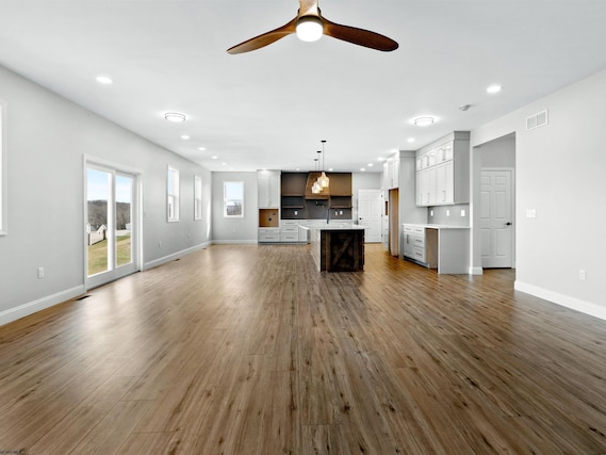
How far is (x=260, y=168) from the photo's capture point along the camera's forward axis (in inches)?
452

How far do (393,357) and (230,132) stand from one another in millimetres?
5339

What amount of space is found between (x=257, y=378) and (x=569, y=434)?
6.05ft

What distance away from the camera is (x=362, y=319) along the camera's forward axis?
137 inches

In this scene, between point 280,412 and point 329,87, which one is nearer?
point 280,412

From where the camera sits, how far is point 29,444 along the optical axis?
164cm

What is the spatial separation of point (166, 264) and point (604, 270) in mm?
7906

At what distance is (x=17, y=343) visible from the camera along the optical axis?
299 cm

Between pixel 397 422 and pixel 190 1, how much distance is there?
3.26 meters

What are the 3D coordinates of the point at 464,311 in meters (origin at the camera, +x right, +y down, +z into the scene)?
(1.95, 1.01, 3.70)

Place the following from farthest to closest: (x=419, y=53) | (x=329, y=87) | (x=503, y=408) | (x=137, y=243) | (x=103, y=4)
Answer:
(x=137, y=243), (x=329, y=87), (x=419, y=53), (x=103, y=4), (x=503, y=408)

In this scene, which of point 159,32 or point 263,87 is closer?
point 159,32

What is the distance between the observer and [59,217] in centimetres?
440

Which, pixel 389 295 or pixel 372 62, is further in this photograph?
pixel 389 295

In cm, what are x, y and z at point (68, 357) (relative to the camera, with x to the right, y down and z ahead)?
(-193, 107, 268)

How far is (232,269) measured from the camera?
687 centimetres

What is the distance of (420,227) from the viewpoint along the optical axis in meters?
7.10

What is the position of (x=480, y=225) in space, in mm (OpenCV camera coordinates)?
(3674, -44, 6334)

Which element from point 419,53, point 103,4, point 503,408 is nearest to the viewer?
point 503,408

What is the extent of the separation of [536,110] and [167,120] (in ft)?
19.2

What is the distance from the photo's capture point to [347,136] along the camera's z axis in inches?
264

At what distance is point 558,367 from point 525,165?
3400mm

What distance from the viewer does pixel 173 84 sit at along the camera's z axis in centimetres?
405
